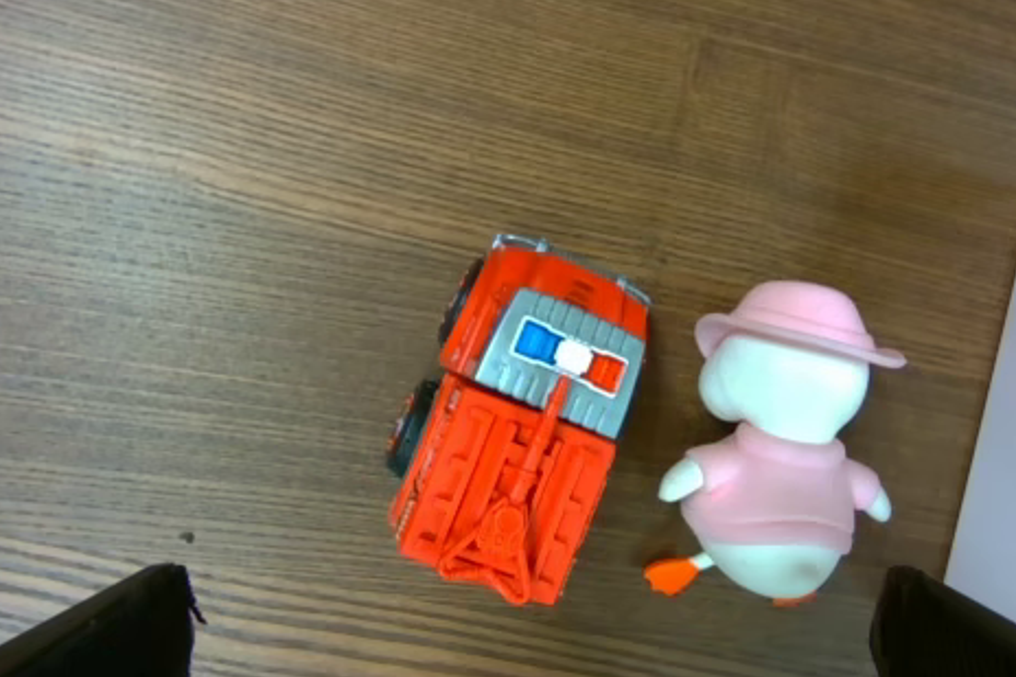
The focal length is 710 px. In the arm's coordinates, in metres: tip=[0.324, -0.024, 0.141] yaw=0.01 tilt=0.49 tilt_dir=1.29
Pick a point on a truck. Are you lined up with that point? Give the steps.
Truck: at (500, 454)
Where the gripper would land: (480, 485)
Offset right in the image ≈ 0.005 m
Offset up in the image ≈ 0.008 m
Image right, in the arm's axes = (cos(yaw), sin(yaw)) = (cos(0.01), sin(0.01)) = (1.000, 0.010)
Image up, in the arm's axes = (-sin(yaw), cos(yaw)) = (-0.010, 1.000)
Move = offset right * image right + offset up * image up = 0.005 * (1.000, 0.010) + 0.008 * (-0.010, 1.000) = (0.005, 0.008) m
Goal = tip + move = (0.324, -0.024) + (0.005, 0.008) = (0.329, -0.016) m
Length of the move = sqrt(0.005^2 + 0.008^2) = 0.009 m
Lined up (within 0.02 m)? 0.009 < 0.02, so yes
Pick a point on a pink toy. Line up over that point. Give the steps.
Pink toy: at (771, 489)
Where the gripper would land: (480, 485)
Offset right in the image ≈ 0.092 m
Offset up in the image ≈ -0.008 m
Image right, in the arm's axes = (cos(yaw), sin(yaw)) = (cos(0.01), sin(0.01)) = (1.000, 0.010)
Image up, in the arm's axes = (-sin(yaw), cos(yaw)) = (-0.010, 1.000)
Move = offset right * image right + offset up * image up = 0.092 * (1.000, 0.010) + (-0.008) * (-0.010, 1.000) = (0.092, -0.007) m
Goal = tip + move = (0.324, -0.024) + (0.092, -0.007) = (0.416, -0.031) m
Length of the move = sqrt(0.092^2 + (-0.007)^2) = 0.092 m
Lined up before moving (within 0.02 m)? 0.092 >= 0.02, so no
